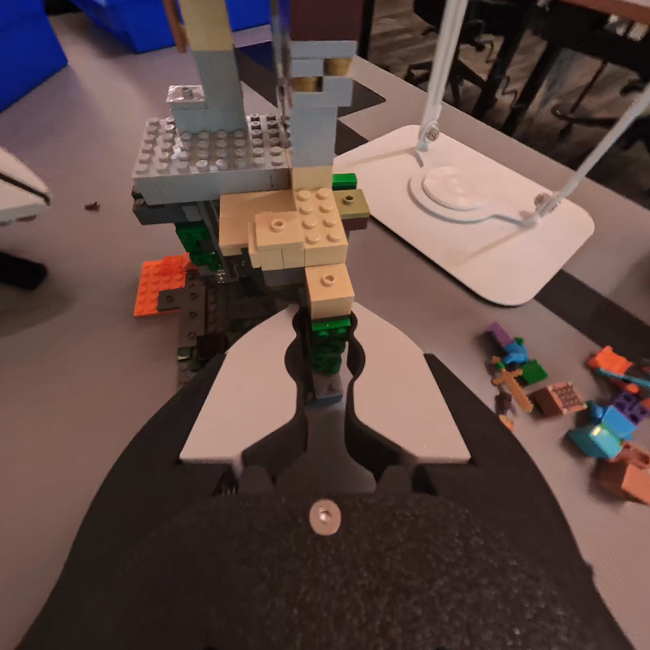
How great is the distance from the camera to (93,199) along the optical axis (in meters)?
0.247

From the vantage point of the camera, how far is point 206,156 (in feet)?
0.387

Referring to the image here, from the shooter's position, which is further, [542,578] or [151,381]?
[151,381]

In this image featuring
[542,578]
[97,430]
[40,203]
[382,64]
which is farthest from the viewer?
[382,64]

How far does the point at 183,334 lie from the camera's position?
0.179m

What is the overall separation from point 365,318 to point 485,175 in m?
0.269

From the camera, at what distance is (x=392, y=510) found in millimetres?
50

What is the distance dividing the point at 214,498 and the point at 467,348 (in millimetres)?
181

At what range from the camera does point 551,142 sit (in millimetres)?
1672

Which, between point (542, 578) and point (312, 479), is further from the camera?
point (312, 479)

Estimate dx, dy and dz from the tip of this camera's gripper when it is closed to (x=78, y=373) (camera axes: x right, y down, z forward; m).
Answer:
(-0.153, 0.039, 0.025)

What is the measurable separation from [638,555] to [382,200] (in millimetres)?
279

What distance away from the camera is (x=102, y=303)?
0.194 metres

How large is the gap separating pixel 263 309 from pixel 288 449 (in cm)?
12.9

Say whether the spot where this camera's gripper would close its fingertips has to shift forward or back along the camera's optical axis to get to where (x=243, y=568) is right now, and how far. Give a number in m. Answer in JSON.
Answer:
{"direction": "back", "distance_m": 0.101}

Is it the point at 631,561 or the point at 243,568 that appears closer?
the point at 243,568

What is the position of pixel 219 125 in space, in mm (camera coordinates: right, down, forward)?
(-50, -94, 128)

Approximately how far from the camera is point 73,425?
15.5cm

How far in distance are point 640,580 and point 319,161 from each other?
0.786ft

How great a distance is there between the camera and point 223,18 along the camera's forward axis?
10.0 centimetres

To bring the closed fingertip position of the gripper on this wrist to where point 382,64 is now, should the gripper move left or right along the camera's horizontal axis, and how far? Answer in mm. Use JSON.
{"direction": "right", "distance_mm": 469}

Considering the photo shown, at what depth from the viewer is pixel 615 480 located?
13.9cm

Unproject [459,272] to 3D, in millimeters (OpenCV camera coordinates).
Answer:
(107, -42, 216)

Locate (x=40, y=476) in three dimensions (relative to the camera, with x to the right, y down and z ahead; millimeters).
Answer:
(-148, 79, 142)

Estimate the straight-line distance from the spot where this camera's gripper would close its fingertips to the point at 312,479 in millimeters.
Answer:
92

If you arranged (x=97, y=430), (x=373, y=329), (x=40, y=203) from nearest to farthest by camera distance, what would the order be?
1. (x=373, y=329)
2. (x=40, y=203)
3. (x=97, y=430)

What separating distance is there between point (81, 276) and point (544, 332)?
0.343 metres
